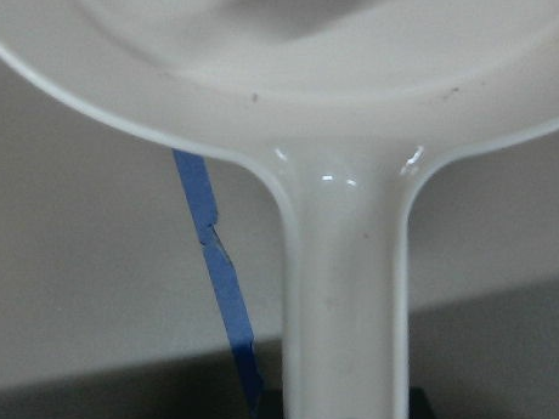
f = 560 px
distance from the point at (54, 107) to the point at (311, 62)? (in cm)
9.5
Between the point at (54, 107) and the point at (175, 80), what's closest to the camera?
point at (175, 80)
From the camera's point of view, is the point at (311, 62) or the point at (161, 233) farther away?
point at (161, 233)
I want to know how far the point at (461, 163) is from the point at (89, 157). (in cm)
13.3
